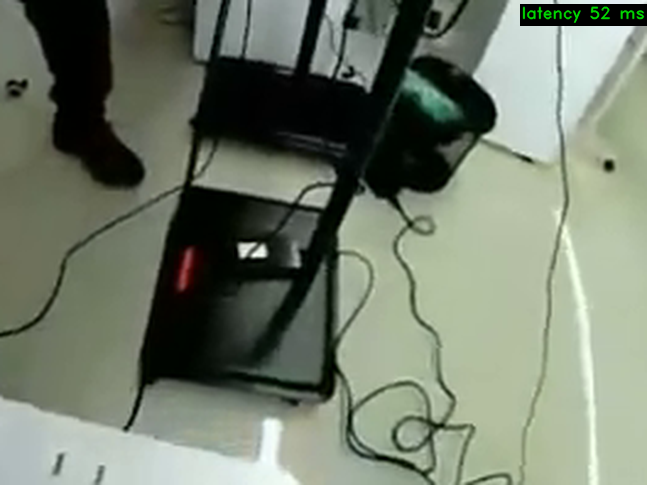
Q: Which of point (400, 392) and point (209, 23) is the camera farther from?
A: Point (209, 23).
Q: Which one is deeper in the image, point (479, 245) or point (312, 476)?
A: Point (479, 245).
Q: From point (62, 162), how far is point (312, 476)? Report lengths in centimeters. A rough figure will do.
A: About 93 cm.
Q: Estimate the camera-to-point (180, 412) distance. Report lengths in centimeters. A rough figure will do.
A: About 88 cm.
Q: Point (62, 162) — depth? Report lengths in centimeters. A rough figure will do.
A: About 115 cm.
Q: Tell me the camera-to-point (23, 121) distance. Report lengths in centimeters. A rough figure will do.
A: About 120 cm.
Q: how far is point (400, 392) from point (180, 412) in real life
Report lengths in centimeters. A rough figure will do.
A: About 45 cm.
